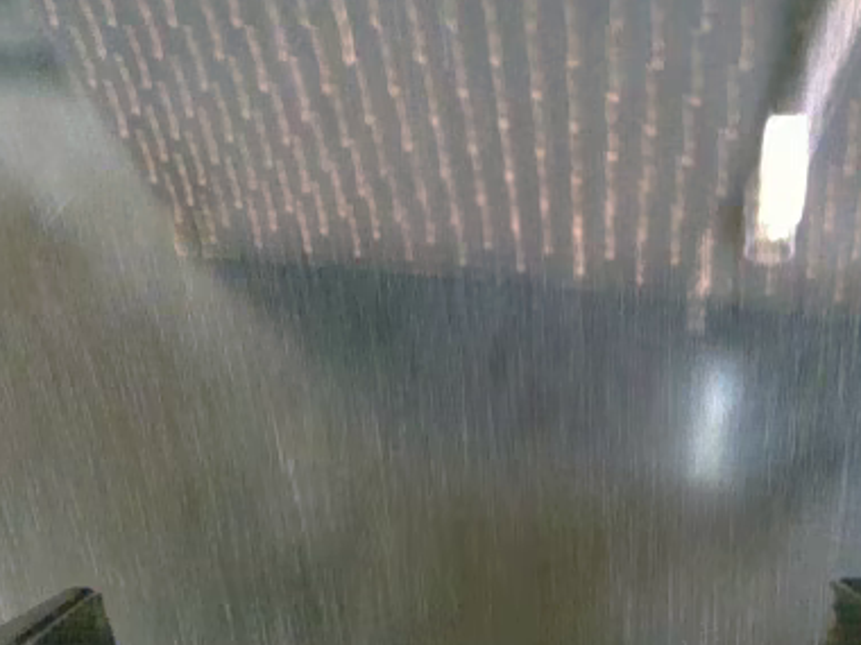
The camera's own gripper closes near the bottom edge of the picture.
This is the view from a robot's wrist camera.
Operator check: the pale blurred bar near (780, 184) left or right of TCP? right
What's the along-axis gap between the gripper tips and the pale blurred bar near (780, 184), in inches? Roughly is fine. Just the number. 7
